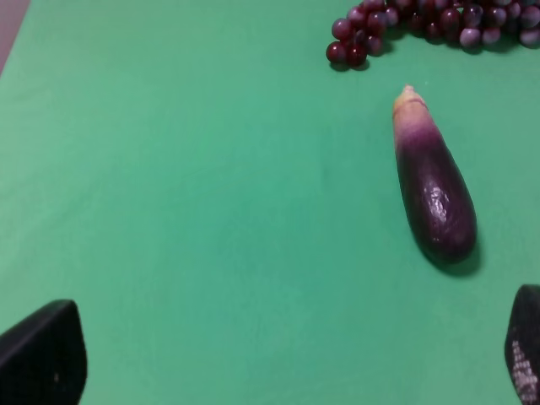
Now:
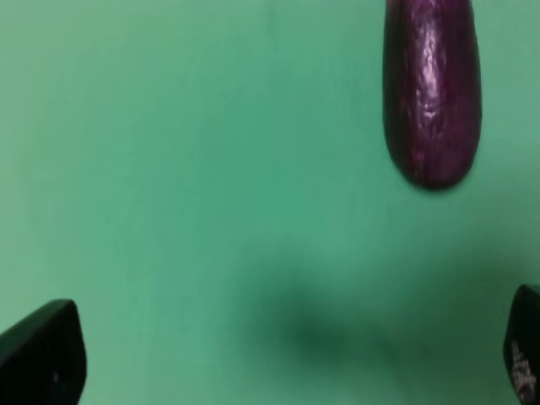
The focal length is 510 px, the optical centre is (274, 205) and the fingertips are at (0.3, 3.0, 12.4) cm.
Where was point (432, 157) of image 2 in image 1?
[444, 226]
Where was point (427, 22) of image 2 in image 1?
[421, 152]
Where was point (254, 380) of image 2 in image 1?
out of view
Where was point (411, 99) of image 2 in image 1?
[422, 194]
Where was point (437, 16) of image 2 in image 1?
[426, 148]
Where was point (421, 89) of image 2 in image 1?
[426, 187]
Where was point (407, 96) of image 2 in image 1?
[419, 193]
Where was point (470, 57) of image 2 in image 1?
[455, 170]
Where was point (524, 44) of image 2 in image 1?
[493, 175]
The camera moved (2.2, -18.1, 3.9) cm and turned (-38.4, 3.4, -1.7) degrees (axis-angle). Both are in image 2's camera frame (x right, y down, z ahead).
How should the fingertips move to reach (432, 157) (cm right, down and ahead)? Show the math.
In image 1: (444, 226)
Lens distortion: small
Without the rotation = (444, 226) rotated by (38.4, -3.4, 1.7) degrees = (450, -156)
Shift in y = -156 - 157 = -313 px
Pixels from centre = -156 - 205 = -361 px
Depth = (focal length * move down - pixels from centre * move ahead) / shift = (510 * (-18.1) - (-361) * 3.9) / (-313) = (-9231 - (-1407.9)) / (-313) = -7823.1 / (-313) = 25.0 cm
Right of the camera = (x - centre x) * depth / focal length = (432 - 274) * 25.0 / 510 = 7.7 cm
Down from the camera = (y - centre y) * depth / focal length = (157 - 205) * 25.0 / 510 = -2.4 cm
Offset = (right, down, depth) - fingertips = (7.7, -2.4, 25.0) - (0.3, 3.0, 12.4) = (7.4, -5.4, 12.6) cm
Between the fingers? no
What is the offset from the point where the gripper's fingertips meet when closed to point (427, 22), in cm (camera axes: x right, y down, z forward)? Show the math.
In image 1: (421, 152)
Lens distortion: small
Without the rotation = (421, 152) rotated by (38.4, -3.4, 1.7) degrees = (445, -280)
Shift in y = -280 - 22 = -302 px
Pixels from centre = -280 - 205 = -485 px
Depth = (focal length * move down - pixels from centre * move ahead) / shift = (510 * (-18.1) - (-485) * 3.9) / (-302) = (-9231 - (-1891.5)) / (-302) = -7339.5 / (-302) = 24.3 cm
Right of the camera = (x - centre x) * depth / focal length = (427 - 274) * 24.3 / 510 = 7.3 cm
Down from the camera = (y - centre y) * depth / focal length = (22 - 205) * 24.3 / 510 = -8.7 cm
Offset = (right, down, depth) - fingertips = (7.3, -8.7, 24.3) - (0.3, 3.0, 12.4) = (7.0, -11.7, 11.9) cm
Between the fingers? no
